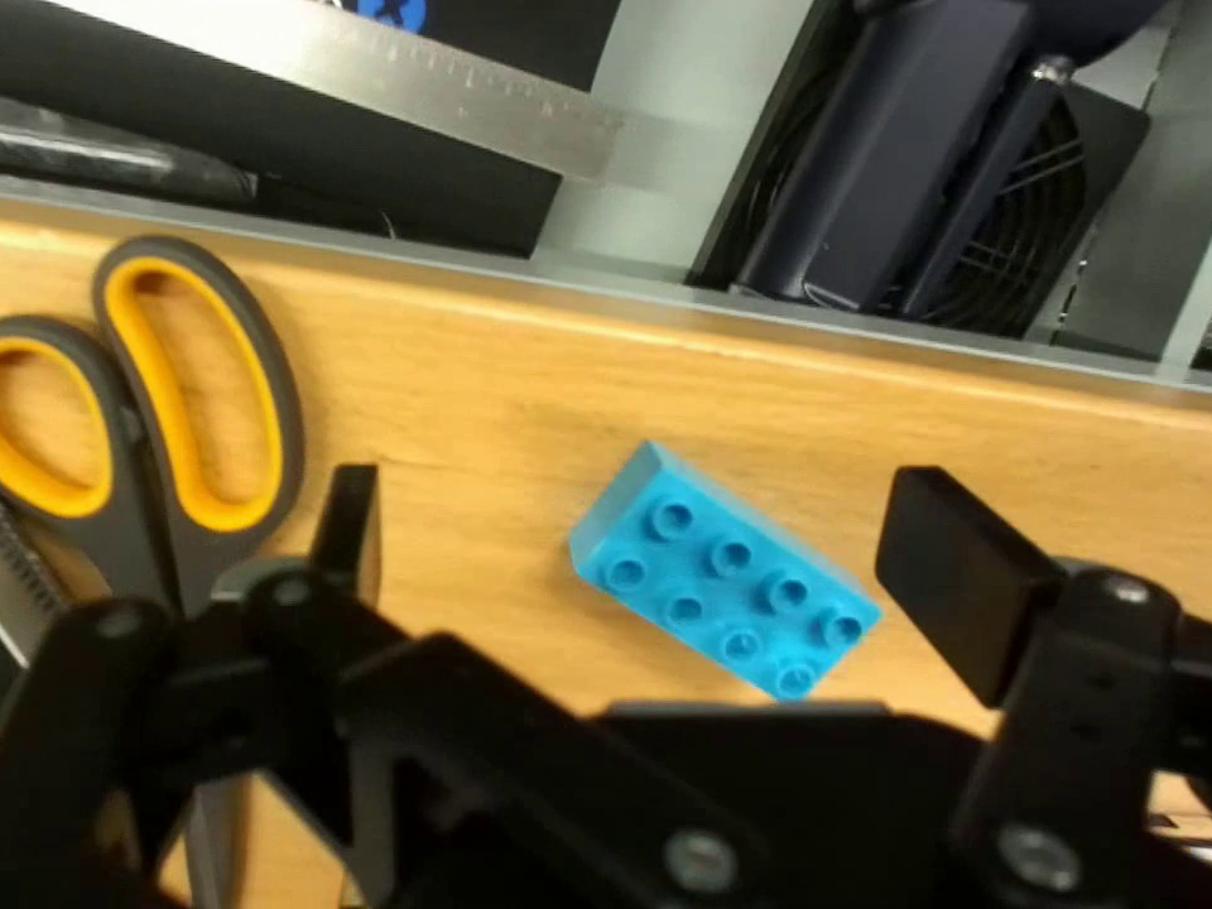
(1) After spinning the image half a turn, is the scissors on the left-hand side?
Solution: no
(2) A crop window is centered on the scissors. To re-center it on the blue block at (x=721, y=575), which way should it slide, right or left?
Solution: right
